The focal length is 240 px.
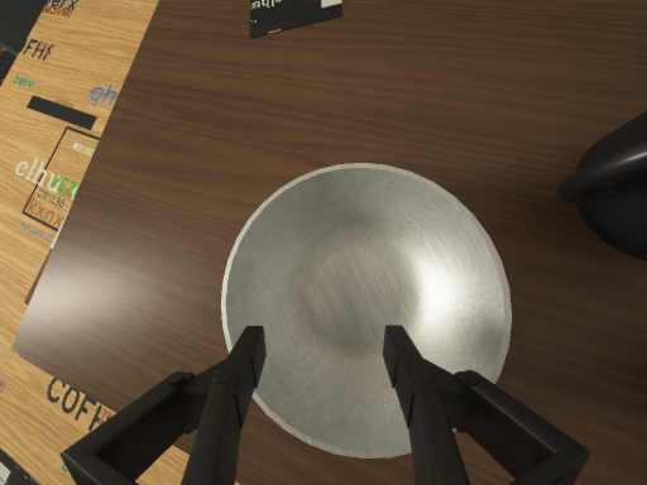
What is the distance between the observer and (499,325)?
0.371 feet

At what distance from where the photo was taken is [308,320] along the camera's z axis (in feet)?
0.550

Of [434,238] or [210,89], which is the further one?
[210,89]

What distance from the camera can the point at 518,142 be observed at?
0.541 ft

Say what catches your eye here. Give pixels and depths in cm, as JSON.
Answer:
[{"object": "card", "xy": [290, 14], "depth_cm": 21.8}, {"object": "bowl", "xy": [356, 283], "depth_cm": 16.6}]

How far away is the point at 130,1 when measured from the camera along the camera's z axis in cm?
26.3

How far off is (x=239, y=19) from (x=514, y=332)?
0.342m

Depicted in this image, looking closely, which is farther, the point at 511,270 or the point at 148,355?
the point at 148,355

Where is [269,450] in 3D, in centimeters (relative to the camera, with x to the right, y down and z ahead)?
(-3.6, 14.1, 16.4)

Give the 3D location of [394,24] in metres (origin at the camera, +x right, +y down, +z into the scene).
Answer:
(0.058, -0.178, 0.197)

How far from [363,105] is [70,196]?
0.949ft

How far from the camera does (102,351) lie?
0.200 meters

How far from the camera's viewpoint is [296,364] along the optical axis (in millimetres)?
151

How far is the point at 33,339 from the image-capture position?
0.215 meters

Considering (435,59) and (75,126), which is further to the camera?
(75,126)

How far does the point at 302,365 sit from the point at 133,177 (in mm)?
225

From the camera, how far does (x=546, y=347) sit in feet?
0.472

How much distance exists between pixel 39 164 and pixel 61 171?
3.2 centimetres
